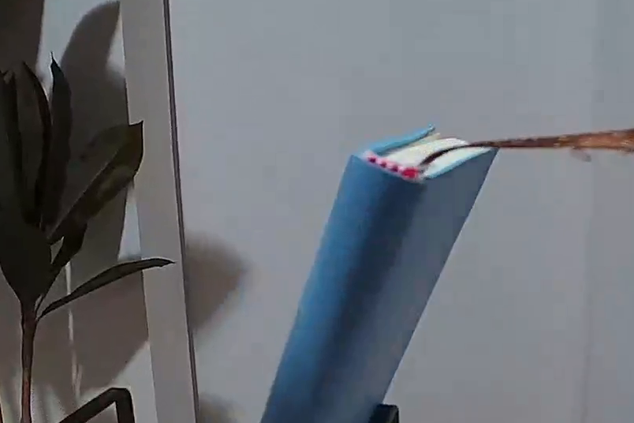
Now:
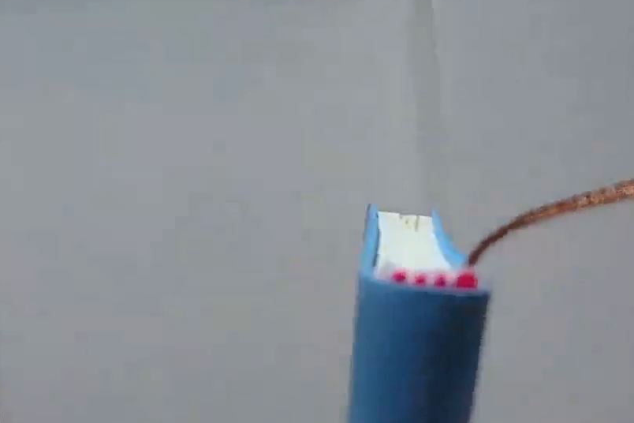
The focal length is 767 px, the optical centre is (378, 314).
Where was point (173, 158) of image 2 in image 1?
out of view
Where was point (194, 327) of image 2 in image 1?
[361, 103]
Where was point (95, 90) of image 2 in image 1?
out of view
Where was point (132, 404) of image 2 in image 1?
[299, 173]
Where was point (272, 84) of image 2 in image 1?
out of view
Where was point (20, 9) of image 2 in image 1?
out of view
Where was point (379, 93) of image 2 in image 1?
out of view
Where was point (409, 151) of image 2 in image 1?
out of view
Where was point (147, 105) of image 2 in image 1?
out of view
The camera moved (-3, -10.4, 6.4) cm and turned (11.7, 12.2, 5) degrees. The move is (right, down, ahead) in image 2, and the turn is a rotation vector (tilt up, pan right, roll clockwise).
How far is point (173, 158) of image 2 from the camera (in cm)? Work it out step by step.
Same point in image 1: out of view, so can't triangulate
Estimated depth: about 132.8 cm
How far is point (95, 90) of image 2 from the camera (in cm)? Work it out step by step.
Same point in image 1: out of view, so can't triangulate
Estimated depth: about 131.1 cm
